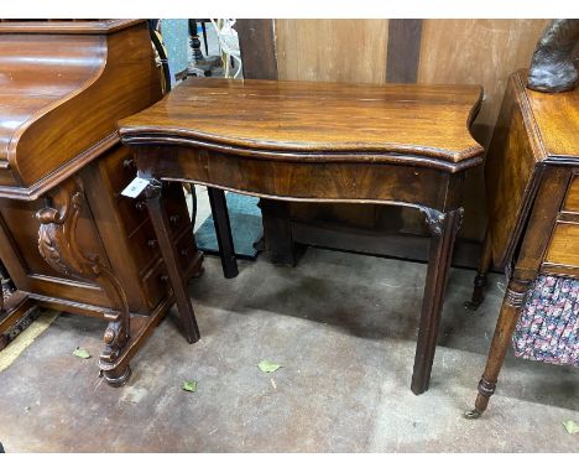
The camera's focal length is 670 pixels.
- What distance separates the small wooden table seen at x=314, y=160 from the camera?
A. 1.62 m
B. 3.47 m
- A
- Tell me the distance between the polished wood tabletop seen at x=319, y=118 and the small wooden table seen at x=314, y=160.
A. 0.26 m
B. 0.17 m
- B
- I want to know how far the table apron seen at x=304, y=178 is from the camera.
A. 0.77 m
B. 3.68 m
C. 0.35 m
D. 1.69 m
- D
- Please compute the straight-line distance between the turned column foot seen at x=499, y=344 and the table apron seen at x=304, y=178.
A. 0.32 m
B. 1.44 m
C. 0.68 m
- C
